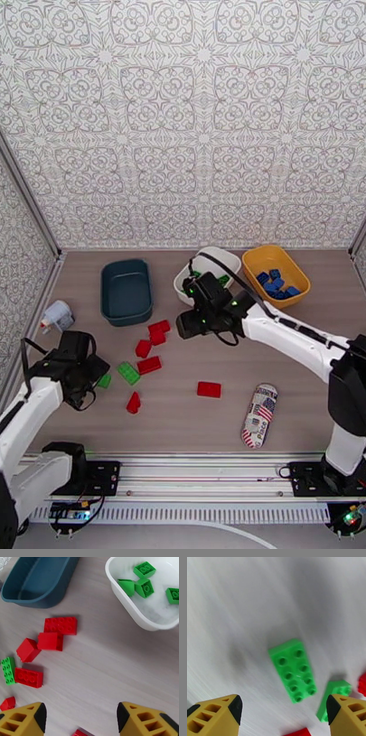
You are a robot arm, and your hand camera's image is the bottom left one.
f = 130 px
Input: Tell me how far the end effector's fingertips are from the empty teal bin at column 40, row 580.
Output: 31.0 cm
